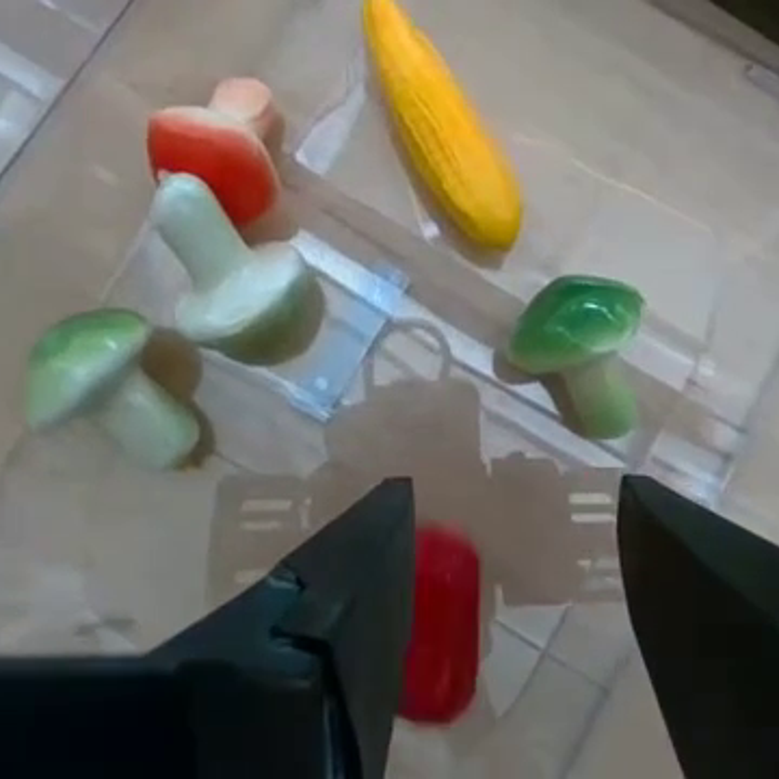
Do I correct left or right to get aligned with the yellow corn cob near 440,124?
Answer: left
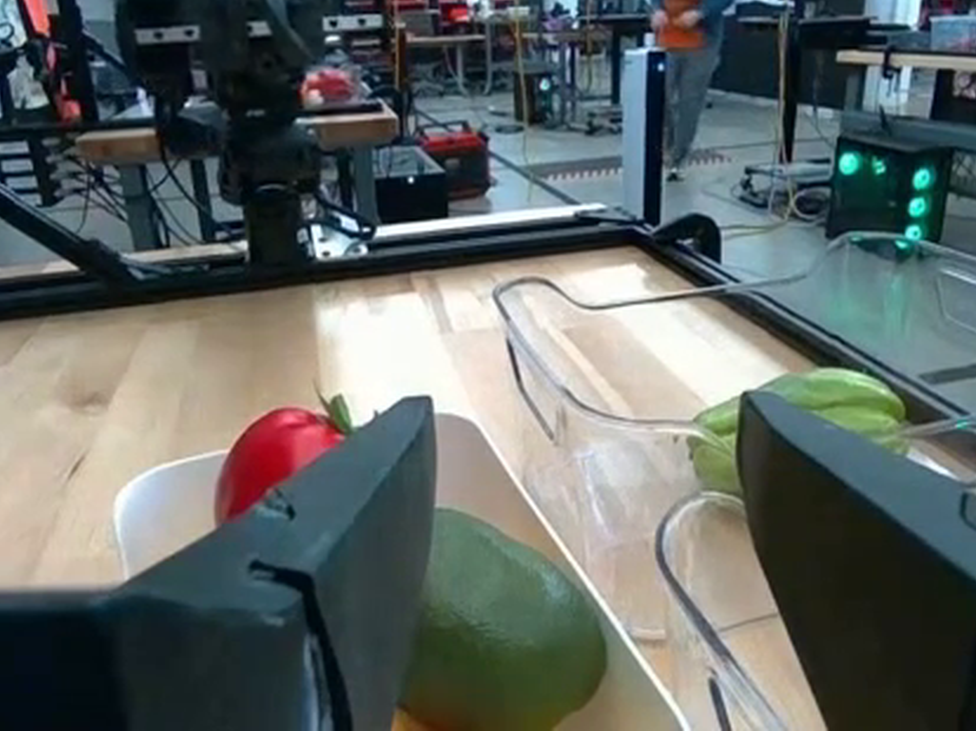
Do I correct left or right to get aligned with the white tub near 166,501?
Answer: left
